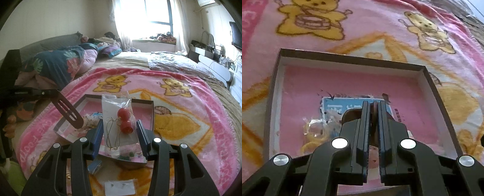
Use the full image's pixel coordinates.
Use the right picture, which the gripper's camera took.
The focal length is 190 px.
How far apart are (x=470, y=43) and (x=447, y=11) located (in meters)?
0.22

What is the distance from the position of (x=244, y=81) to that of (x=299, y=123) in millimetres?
123

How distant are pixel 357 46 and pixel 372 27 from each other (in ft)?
0.35

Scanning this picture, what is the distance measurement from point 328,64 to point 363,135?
26.8 centimetres

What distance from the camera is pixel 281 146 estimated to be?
0.24 meters

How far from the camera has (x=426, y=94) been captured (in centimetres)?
38.9

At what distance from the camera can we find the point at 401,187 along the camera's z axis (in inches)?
10.52

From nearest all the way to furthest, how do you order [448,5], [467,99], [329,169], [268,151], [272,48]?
[329,169], [268,151], [272,48], [467,99], [448,5]

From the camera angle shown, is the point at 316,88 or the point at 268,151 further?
the point at 316,88

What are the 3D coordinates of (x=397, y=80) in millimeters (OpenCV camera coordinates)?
(74, -36, 393)

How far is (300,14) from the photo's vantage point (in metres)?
0.41

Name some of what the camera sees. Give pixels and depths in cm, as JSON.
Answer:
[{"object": "blue card", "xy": [337, 109], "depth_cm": 30.6}, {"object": "tray", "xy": [343, 59], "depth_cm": 33.8}]

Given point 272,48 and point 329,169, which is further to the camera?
point 272,48

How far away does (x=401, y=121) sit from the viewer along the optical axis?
33.6cm

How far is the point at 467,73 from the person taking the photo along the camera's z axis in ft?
1.71

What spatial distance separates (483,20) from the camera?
4.708 feet

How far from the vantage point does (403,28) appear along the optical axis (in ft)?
1.74

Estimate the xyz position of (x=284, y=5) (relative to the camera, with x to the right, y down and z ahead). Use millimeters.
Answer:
(-206, -227, 405)
